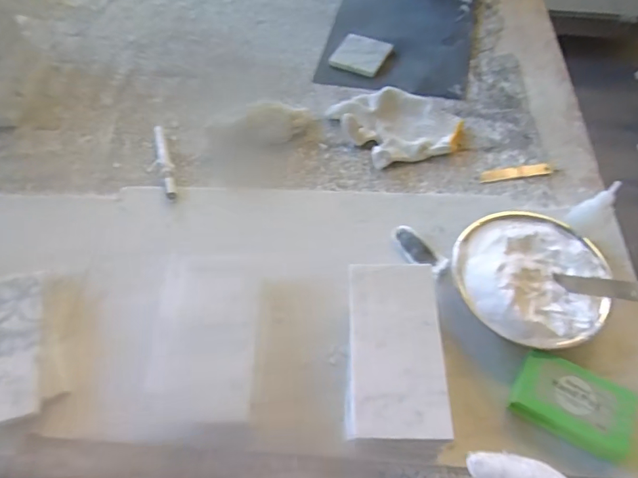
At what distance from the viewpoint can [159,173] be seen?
23.64 inches

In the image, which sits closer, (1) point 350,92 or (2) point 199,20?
(1) point 350,92

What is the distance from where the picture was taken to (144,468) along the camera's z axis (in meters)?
0.427

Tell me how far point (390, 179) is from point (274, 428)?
13.02 inches

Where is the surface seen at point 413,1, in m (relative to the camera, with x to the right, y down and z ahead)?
(0.164, -0.413, 0.790)

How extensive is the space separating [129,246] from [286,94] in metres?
0.316

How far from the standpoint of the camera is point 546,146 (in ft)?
1.998

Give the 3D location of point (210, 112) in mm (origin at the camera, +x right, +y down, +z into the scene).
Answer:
(-162, -188, 676)

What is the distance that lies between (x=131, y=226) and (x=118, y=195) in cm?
5.8

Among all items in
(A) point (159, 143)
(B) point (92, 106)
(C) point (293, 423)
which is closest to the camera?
(C) point (293, 423)

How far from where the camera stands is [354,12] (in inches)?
30.63

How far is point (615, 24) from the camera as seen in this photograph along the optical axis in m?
1.715

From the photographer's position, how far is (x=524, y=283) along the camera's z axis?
0.441 m

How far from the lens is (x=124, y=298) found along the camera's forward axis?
1.664 ft

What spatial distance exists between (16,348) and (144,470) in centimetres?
17.1

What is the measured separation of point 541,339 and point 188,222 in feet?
1.346

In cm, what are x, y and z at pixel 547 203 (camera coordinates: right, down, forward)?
(28.2, -4.4, 56.0)

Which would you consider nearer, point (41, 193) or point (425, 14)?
point (41, 193)

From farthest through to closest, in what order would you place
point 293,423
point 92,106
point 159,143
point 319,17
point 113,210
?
point 319,17
point 92,106
point 159,143
point 113,210
point 293,423

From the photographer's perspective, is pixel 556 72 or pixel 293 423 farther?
pixel 556 72

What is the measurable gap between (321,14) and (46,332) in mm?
642

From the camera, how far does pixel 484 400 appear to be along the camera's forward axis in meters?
0.429

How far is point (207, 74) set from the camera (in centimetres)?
72.7
